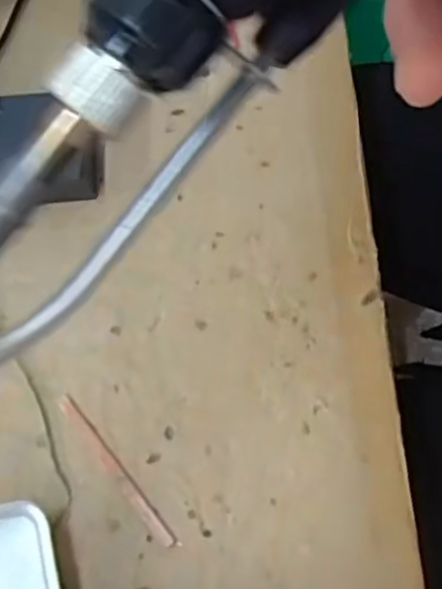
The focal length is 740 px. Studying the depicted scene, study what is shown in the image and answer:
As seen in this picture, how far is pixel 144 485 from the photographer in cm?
20.0

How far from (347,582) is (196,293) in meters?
0.084

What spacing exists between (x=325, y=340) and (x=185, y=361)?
39 mm

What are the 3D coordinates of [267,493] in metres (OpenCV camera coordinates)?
(0.013, 0.050, 0.197)

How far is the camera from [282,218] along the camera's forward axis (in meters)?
0.216

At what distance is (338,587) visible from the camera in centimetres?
19.0

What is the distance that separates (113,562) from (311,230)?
0.332 ft

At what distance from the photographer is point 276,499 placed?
196 mm

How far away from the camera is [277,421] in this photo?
20.2 cm

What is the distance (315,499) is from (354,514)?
1.0 cm

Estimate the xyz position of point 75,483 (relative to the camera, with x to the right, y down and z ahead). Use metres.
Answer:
(-0.037, 0.048, 0.202)

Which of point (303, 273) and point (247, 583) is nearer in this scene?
point (247, 583)

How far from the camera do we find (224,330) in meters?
0.210

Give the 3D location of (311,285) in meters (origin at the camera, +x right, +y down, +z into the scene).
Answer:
(0.026, -0.003, 0.211)

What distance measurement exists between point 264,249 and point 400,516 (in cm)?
8.0

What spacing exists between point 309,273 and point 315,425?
42mm

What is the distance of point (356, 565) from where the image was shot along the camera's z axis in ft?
0.626

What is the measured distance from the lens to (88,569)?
19.8 cm

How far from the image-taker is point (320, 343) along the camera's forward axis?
206 mm
